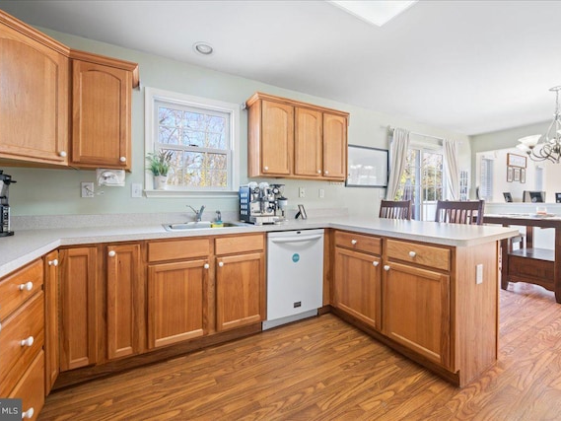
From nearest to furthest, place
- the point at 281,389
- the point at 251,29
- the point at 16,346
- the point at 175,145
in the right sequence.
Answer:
1. the point at 16,346
2. the point at 281,389
3. the point at 251,29
4. the point at 175,145

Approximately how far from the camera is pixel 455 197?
4.95m

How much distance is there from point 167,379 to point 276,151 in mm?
2061

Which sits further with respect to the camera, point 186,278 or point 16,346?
point 186,278

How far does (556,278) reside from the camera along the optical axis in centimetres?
297

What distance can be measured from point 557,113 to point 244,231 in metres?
4.43

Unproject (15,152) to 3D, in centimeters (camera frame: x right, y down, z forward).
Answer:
(-151, -33, 144)

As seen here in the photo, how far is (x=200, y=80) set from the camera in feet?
8.38

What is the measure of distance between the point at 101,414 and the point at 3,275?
3.12ft

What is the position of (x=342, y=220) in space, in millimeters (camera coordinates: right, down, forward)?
(636, 103, 2778)

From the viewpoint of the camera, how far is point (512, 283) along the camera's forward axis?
365 centimetres

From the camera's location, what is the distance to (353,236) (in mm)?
2294

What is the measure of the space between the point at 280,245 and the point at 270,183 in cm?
93

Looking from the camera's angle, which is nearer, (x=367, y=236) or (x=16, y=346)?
(x=16, y=346)

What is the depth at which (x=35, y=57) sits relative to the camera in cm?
152

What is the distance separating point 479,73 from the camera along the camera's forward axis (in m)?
2.86

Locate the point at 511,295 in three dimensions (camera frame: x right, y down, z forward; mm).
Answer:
(2654, 980, 3185)

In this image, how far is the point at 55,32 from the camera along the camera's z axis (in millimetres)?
1971

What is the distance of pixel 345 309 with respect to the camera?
2.41m

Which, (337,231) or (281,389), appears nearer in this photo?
(281,389)

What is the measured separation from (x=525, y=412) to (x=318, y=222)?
175 cm

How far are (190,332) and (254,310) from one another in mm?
525

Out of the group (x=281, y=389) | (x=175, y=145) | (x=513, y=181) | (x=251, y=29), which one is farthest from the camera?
(x=513, y=181)
